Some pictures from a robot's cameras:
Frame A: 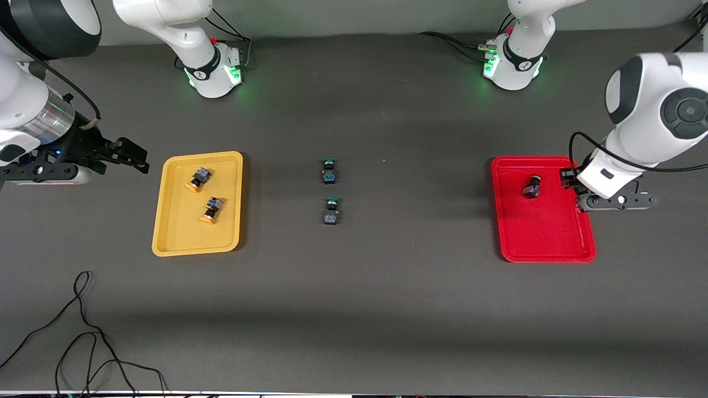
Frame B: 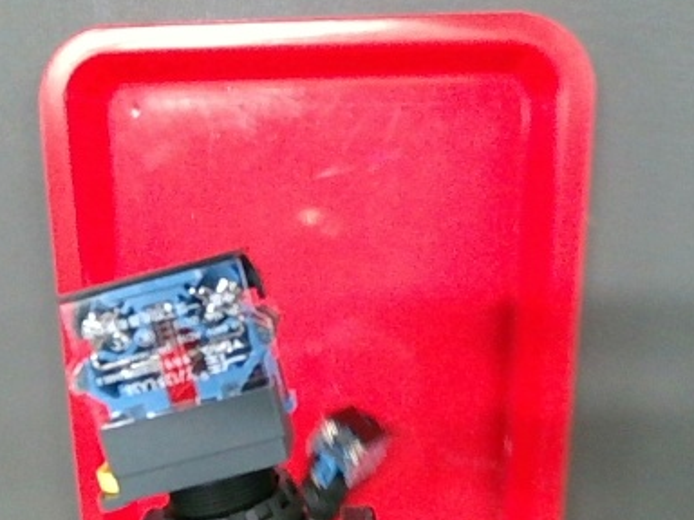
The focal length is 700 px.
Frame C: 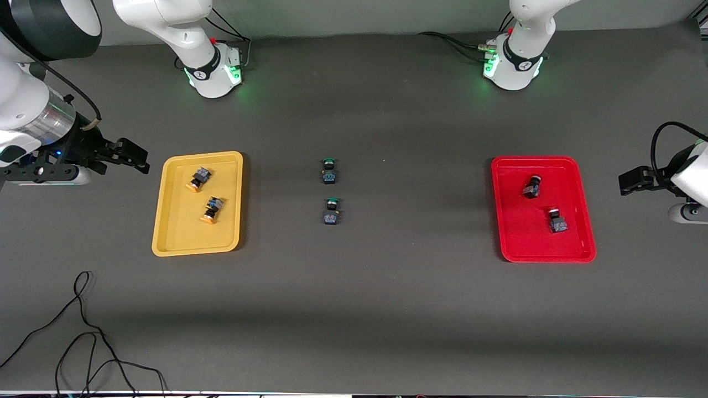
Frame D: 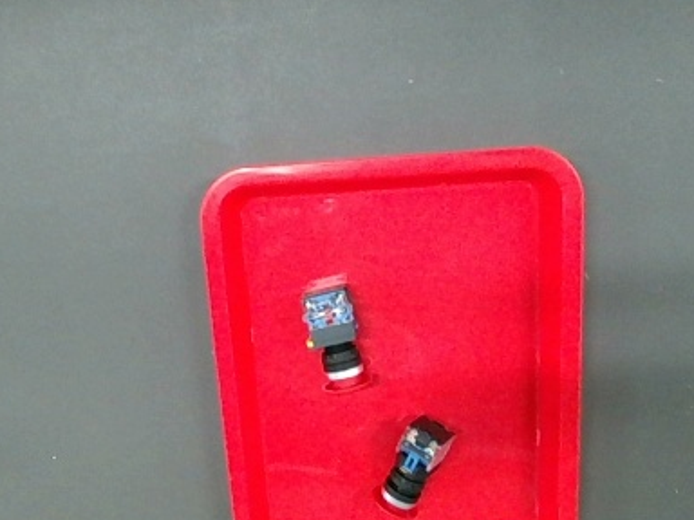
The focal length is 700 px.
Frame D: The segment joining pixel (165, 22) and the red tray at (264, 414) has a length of 30.3cm.
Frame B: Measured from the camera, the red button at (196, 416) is 12.2cm away.
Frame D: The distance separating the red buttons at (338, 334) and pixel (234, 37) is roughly 22.6cm.
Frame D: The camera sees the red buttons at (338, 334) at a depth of 51.3cm.
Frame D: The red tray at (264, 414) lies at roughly 54.9cm from the camera.
